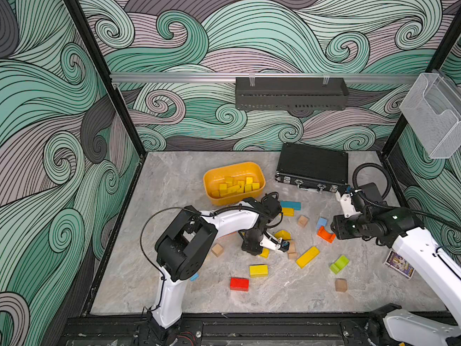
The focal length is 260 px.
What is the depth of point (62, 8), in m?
0.768
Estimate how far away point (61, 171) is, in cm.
75.9
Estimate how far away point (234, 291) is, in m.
0.834
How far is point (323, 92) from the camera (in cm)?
97.0
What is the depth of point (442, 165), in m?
0.919
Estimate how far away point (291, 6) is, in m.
0.803
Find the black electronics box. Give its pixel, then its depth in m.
(295, 161), 1.153 m
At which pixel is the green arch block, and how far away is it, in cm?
(338, 265), 86.7 cm
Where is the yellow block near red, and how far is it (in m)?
(254, 271), 0.848 m
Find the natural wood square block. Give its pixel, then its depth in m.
(302, 221), 0.973 m
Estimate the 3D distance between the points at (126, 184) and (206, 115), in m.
0.467
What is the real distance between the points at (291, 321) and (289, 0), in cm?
97.9
